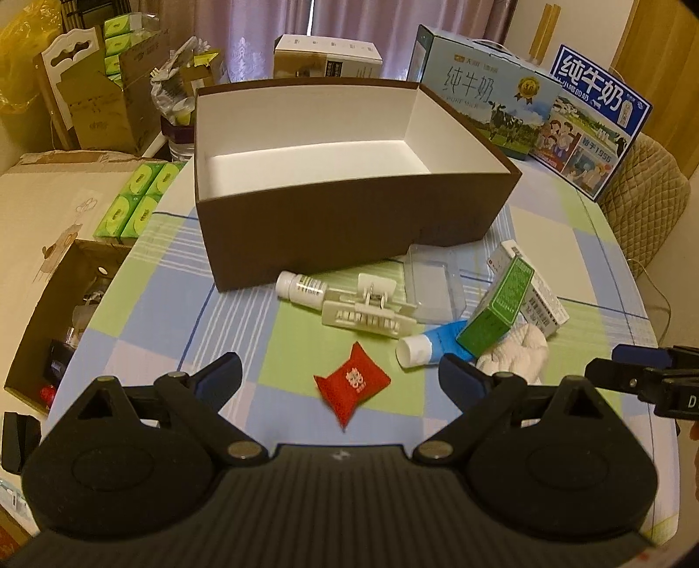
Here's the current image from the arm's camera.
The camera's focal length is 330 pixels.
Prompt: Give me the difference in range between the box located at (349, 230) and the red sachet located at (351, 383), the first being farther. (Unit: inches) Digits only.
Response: 2.2

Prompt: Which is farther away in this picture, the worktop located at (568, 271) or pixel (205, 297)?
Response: worktop located at (568, 271)

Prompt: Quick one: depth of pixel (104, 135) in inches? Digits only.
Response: 32.7

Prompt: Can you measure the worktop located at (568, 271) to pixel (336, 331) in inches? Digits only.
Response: 14.6

